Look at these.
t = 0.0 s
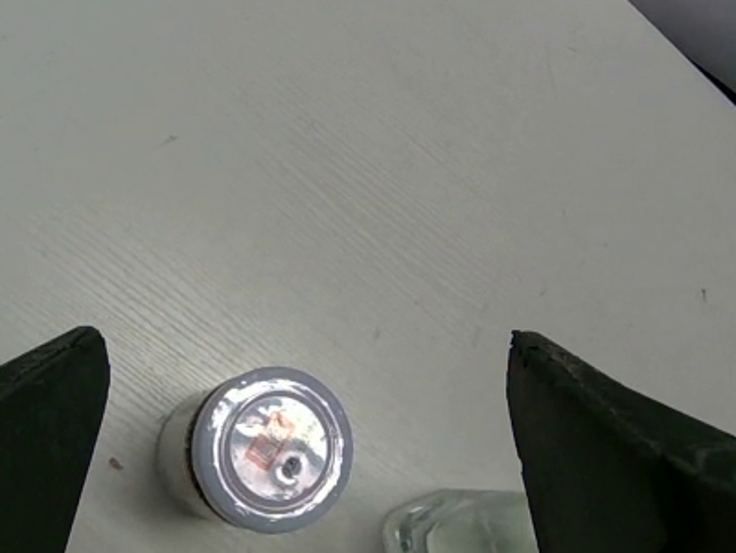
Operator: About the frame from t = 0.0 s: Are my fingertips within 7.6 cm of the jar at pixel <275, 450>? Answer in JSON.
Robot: {"answer": false}
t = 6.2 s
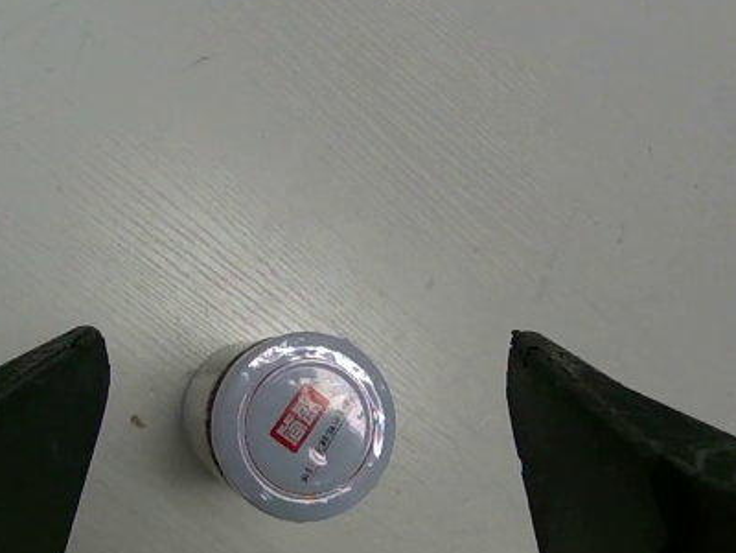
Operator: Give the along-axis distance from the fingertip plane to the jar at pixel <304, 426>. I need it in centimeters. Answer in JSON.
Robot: {"answer_cm": 2.6}
